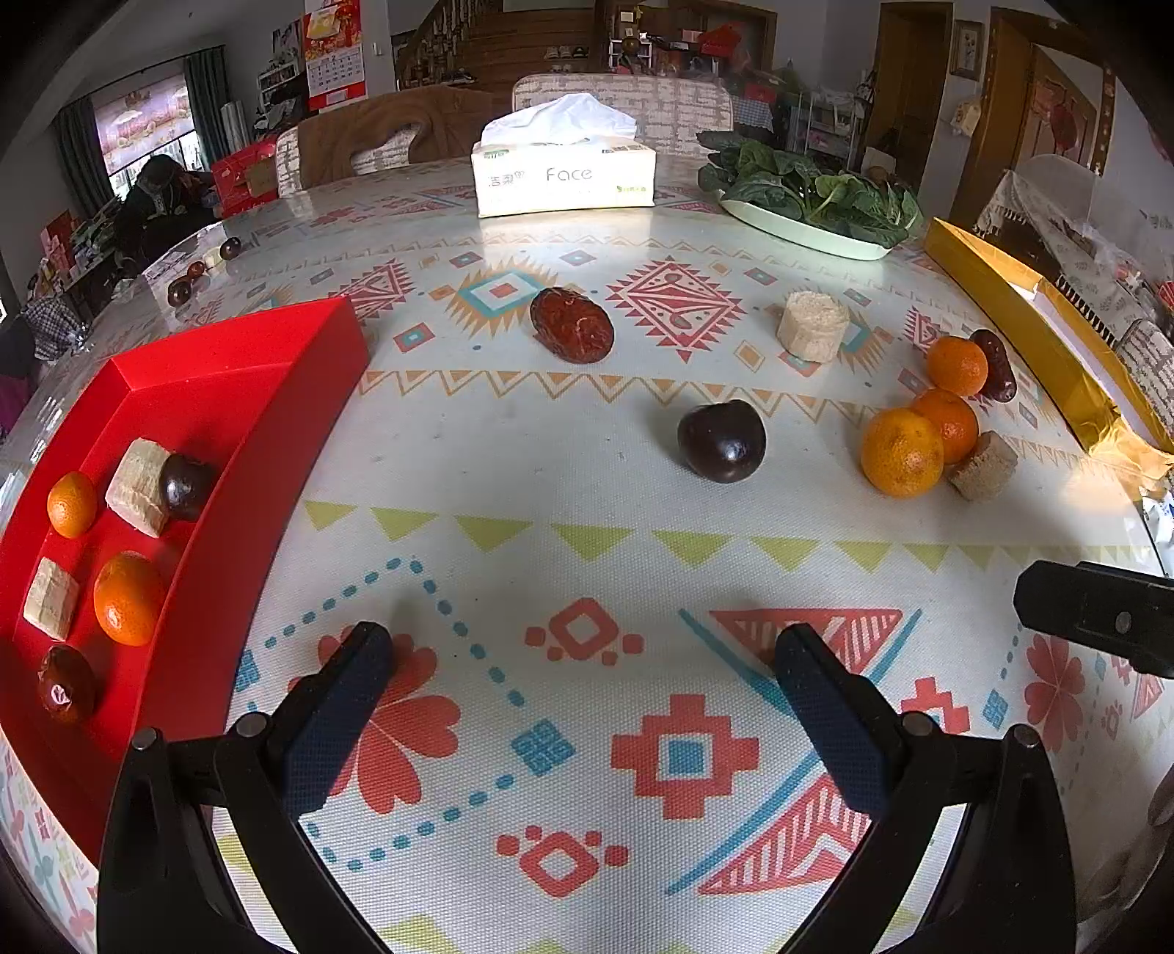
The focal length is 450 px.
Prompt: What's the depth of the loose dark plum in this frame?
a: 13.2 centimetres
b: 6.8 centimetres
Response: a

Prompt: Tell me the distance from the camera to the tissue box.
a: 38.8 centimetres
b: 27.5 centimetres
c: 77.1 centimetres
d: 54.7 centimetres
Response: b

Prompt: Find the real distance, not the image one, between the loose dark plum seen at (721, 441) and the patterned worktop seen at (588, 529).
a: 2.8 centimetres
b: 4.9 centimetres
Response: b

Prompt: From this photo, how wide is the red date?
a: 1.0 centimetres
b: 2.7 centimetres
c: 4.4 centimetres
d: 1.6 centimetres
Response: b

